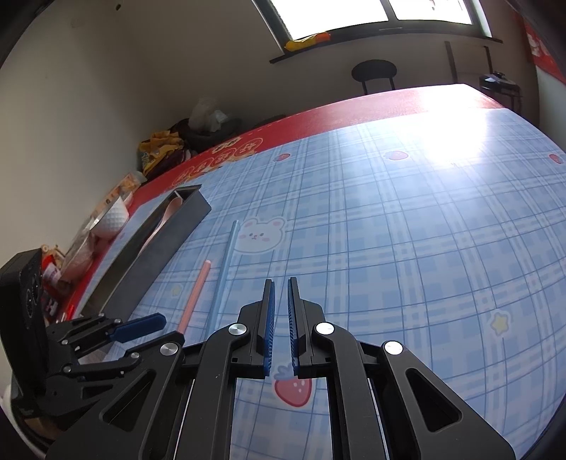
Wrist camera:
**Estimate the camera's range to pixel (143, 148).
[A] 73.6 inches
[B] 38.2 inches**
B

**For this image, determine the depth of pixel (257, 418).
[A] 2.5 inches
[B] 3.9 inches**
B

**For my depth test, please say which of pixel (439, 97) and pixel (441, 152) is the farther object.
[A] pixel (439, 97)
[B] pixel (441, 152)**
A

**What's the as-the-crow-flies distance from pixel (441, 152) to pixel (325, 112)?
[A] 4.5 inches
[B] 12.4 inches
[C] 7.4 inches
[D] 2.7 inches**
B

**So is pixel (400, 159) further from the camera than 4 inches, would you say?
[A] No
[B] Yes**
B

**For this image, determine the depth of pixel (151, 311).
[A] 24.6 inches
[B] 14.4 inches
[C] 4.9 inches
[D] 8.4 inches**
D

